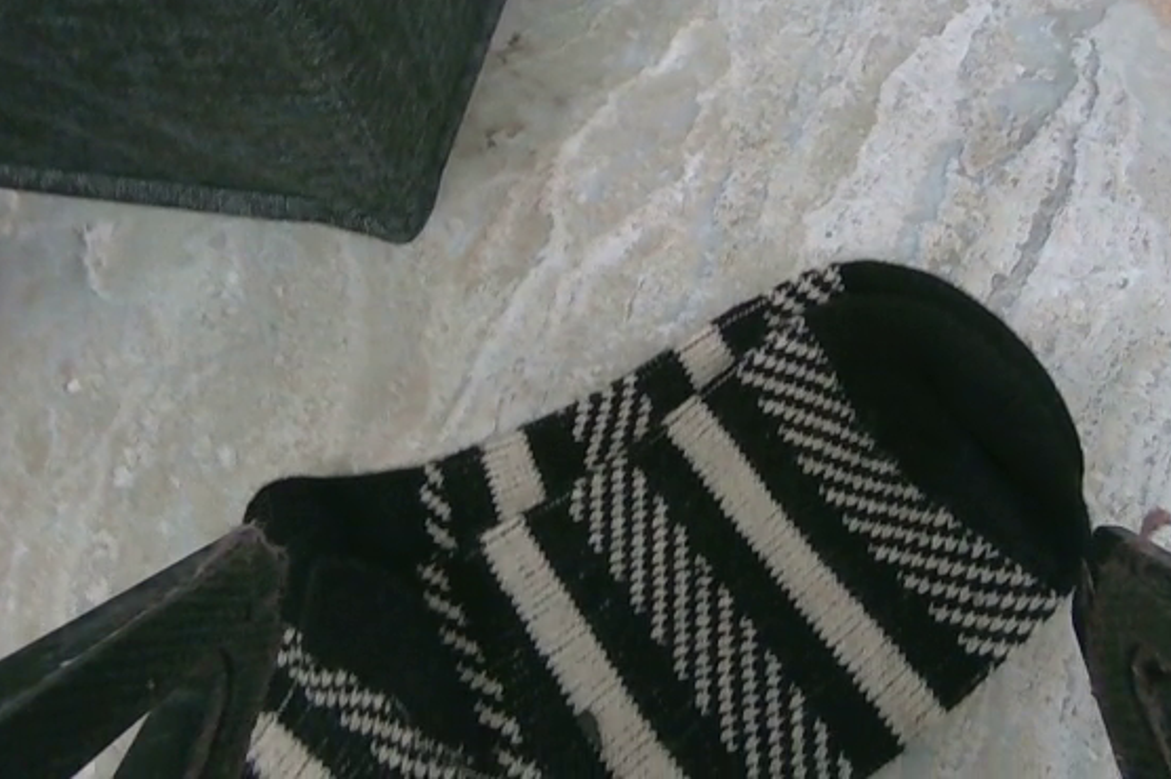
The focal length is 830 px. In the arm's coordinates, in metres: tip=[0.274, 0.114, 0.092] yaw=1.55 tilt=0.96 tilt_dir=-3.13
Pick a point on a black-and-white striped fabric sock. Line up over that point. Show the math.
Black-and-white striped fabric sock: at (757, 577)
Going straight down, the gripper lands at: (691, 641)
Gap right in the picture ~ 0.014 m
Gap up in the picture ~ 0.011 m
Picture right, in the arm's axes = (cos(yaw), sin(yaw)) = (cos(1.55), sin(1.55)) = (0.021, 1.000)
Picture up, in the arm's axes = (-sin(yaw), cos(yaw)) = (-1.000, 0.021)
Move = gap right * picture right + gap up * picture up = 0.014 * (0.021, 1.000) + 0.011 * (-1.000, 0.021) = (-0.011, 0.014) m
New position = tip + move = (0.274, 0.114) + (-0.011, 0.014) = (0.263, 0.128) m
Length of the move = sqrt((-0.011)**2 + 0.014**2) = 0.018 m
Lined up to begin with (within 0.02 m)? 0.018 < 0.02, so yes
